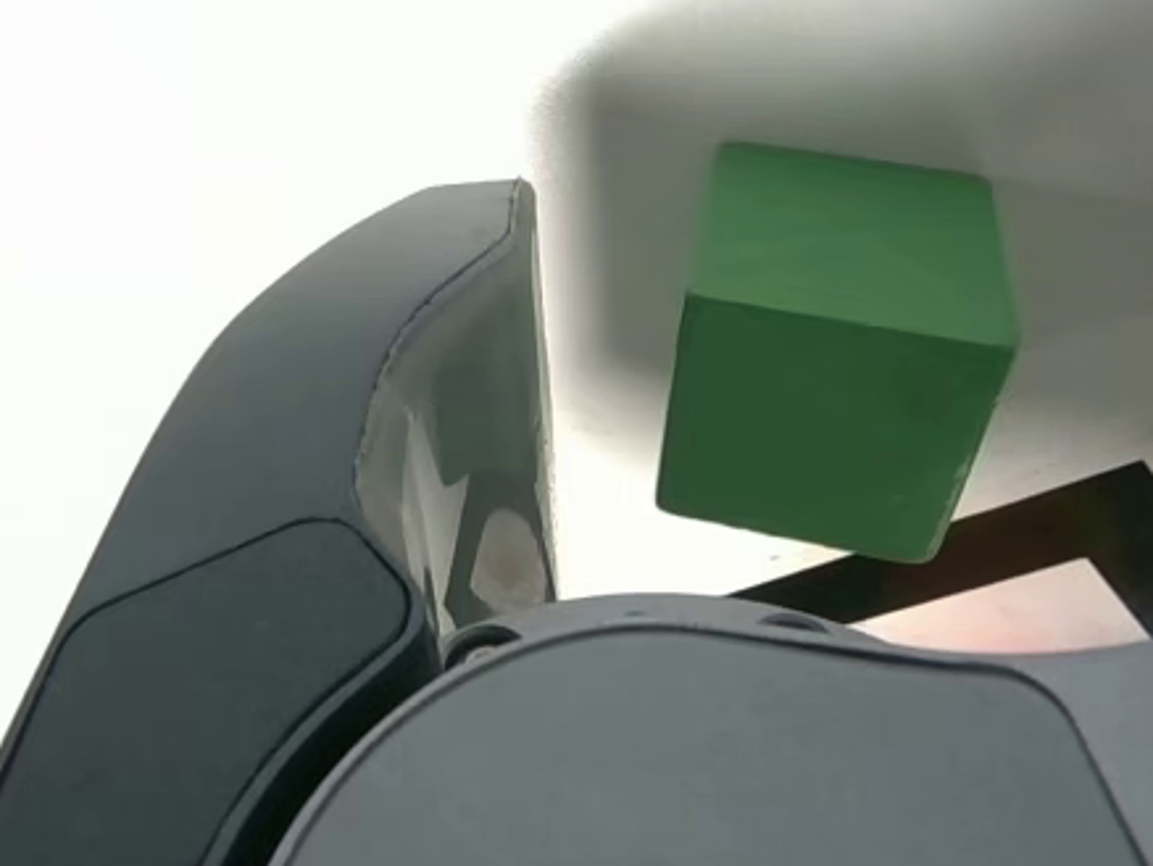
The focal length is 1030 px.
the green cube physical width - 38 mm.
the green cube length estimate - 54 mm.
